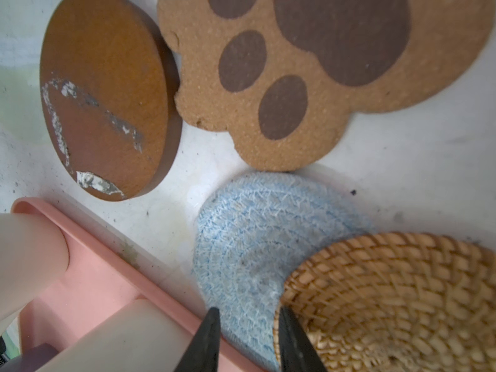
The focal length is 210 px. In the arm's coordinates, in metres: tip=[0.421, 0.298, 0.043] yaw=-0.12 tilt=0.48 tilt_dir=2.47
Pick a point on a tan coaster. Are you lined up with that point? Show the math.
Tan coaster: pixel (287, 64)
Spot straight below the gripper: (262, 291)
Error right in the image ≈ 0.011 m
Error up in the image ≈ 0.101 m
Image right, in the arm's axes = (cos(yaw), sin(yaw)) = (cos(-0.12), sin(-0.12)) = (0.993, -0.120)
Image up, in the arm's axes = (-sin(yaw), cos(yaw)) = (0.120, 0.993)
Move = error right × image right + error up × image up = 0.011 × (0.993, -0.120) + 0.101 × (0.120, 0.993) = (0.023, 0.099) m
Target = tip + move = (0.421, 0.298) + (0.023, 0.099) = (0.444, 0.397) m
Length of the move = √(0.023² + 0.099²) = 0.102 m
Lined up (within 0.02 m)? 0.102 ≥ 0.02, so no
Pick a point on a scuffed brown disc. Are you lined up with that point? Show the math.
Scuffed brown disc: pixel (109, 81)
Spot straight below the gripper: (262, 291)
Error right in the image ≈ -0.087 m
Error up in the image ≈ 0.104 m
Image right, in the arm's axes = (cos(yaw), sin(yaw)) = (cos(-0.12), sin(-0.12)) = (0.993, -0.120)
Image up, in the arm's axes = (-sin(yaw), cos(yaw)) = (0.120, 0.993)
Move = error right × image right + error up × image up = -0.087 × (0.993, -0.120) + 0.104 × (0.120, 0.993) = (-0.074, 0.114) m
Target = tip + move = (0.421, 0.298) + (-0.074, 0.114) = (0.347, 0.412) m
Length of the move = √((-0.074)² + 0.114²) = 0.136 m
Lined up (within 0.02 m)? 0.136 ≥ 0.02, so no
